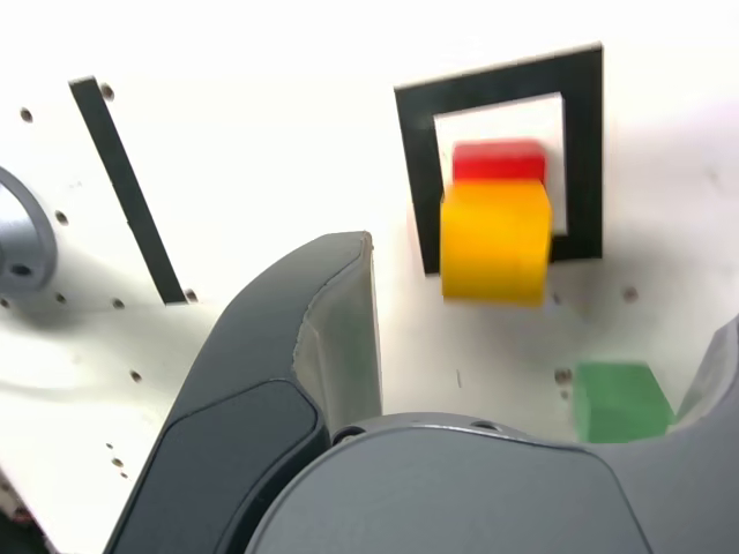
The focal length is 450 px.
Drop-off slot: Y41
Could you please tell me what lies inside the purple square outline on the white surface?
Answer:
The square outline is actually black rather than purple, and a red block is inside it.
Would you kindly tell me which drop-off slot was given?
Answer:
Slot Y41
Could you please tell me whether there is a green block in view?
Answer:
Yes, there is.
I want to know how far the straight black strip near <125, 191> is from the camera. (in m) Leave out the unit.
Answer:
0.288
Estimate, in the real 3D scene, the distance from the green cube near <620, 399> to the yellow cube near <495, 241>. (in m) Leave out the unit.
Answer:
0.136
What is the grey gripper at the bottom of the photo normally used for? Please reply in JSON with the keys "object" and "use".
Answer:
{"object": "gripper", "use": "grasping and holding objects"}
